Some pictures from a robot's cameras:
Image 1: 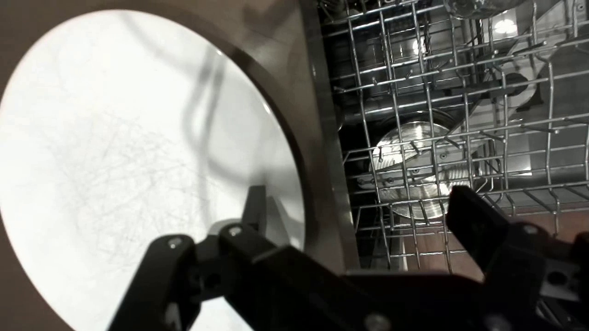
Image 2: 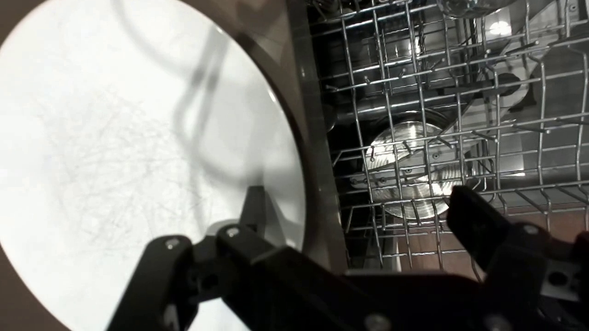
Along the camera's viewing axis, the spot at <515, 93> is 0.42 metres out.
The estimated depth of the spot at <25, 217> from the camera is 0.19 metres.
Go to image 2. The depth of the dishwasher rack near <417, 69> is 0.43 metres.
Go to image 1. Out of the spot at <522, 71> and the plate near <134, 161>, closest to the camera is the plate near <134, 161>.
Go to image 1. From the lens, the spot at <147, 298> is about 0.08 metres away.
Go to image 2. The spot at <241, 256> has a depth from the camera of 0.10 metres.
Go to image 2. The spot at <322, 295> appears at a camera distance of 0.08 metres.
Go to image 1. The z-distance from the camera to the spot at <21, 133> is 0.20 metres.
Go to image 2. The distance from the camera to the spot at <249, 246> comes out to 0.11 metres.
